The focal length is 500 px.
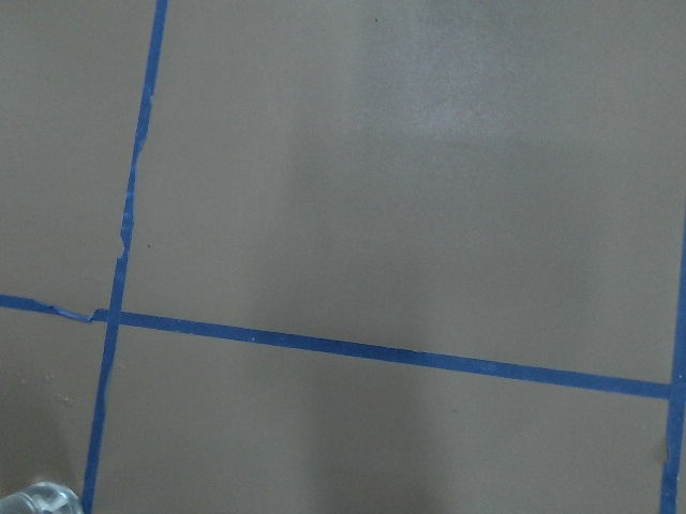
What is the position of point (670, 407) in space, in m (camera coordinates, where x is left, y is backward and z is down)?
(-0.213, -0.322, 0.099)

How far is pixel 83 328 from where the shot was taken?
387mm

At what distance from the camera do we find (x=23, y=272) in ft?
1.307

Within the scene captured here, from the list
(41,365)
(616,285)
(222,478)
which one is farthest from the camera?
(41,365)

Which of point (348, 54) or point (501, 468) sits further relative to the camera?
point (348, 54)

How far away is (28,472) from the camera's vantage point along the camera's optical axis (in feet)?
1.264

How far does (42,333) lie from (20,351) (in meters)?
0.024

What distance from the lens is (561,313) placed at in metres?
0.336

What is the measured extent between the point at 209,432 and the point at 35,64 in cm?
33.2

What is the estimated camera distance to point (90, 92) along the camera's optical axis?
40.1cm

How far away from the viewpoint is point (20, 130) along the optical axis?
40.8 centimetres

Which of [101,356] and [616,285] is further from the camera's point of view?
[101,356]

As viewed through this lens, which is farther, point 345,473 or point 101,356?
point 101,356

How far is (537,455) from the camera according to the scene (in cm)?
33.2

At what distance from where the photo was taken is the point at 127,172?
39.1cm

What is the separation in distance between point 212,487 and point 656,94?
41.8cm

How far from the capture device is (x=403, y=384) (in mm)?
348

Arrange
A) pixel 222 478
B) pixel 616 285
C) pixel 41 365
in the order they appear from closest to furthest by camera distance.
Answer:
1. pixel 616 285
2. pixel 222 478
3. pixel 41 365

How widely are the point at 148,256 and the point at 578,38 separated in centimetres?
35.2

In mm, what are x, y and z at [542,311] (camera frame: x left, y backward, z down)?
(-135, -338, 38)

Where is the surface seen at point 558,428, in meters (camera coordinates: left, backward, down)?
(-0.144, -0.331, 0.116)

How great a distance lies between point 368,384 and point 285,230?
5.00 inches

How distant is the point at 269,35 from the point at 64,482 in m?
0.379
